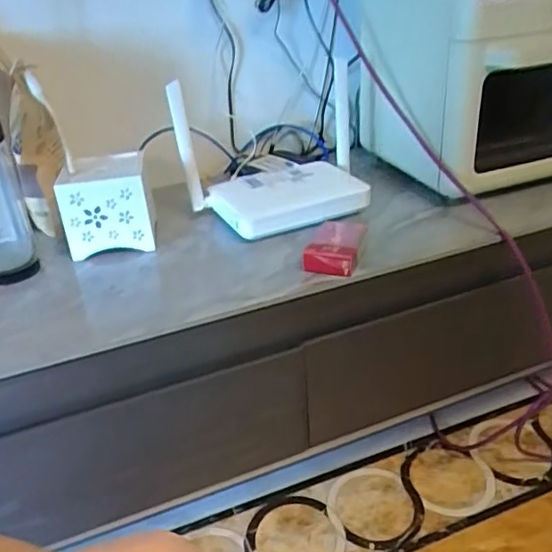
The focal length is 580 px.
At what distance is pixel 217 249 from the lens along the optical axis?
0.77 meters

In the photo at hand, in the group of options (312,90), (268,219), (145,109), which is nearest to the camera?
(268,219)

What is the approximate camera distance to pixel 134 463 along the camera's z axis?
66.5 centimetres

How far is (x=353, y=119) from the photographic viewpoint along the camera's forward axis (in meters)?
1.01

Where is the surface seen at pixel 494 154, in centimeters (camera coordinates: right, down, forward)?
(32.0, -17.8, 85.3)

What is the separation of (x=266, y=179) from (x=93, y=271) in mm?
261

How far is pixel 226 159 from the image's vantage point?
34.54 inches

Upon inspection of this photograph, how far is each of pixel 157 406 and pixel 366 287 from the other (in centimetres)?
27.6

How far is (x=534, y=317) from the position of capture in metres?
0.83

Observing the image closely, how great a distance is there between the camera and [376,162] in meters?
0.95

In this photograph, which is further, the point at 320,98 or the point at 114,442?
the point at 320,98

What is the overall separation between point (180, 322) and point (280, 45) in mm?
431

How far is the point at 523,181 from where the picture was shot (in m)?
0.81

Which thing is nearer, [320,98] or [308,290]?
[308,290]

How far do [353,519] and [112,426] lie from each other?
433mm

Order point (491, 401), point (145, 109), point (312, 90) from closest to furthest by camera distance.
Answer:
point (145, 109), point (312, 90), point (491, 401)

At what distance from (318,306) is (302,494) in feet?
1.29

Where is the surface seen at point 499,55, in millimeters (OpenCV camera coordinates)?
(251, -248, 657)

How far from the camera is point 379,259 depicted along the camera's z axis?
729mm

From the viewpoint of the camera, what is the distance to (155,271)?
2.406ft

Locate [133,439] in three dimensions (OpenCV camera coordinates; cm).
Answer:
(-16.1, 18.4, 65.8)

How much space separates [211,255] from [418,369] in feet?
1.06

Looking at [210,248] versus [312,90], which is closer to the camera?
[210,248]
